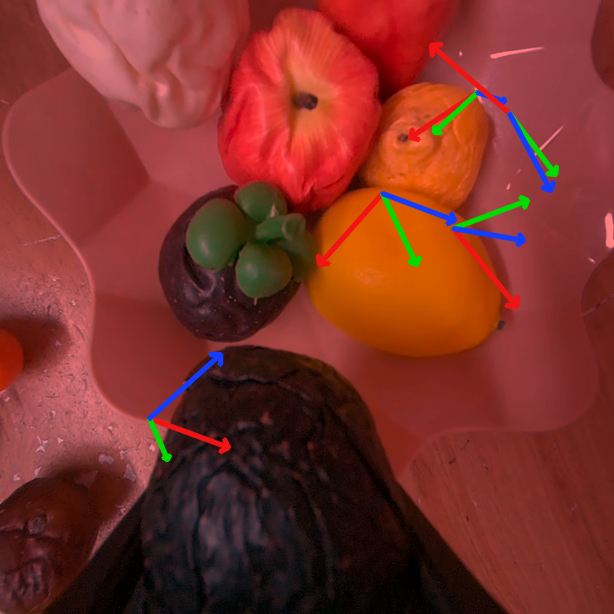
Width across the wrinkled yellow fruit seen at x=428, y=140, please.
4.5 cm
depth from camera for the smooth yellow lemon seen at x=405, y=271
12.8 cm
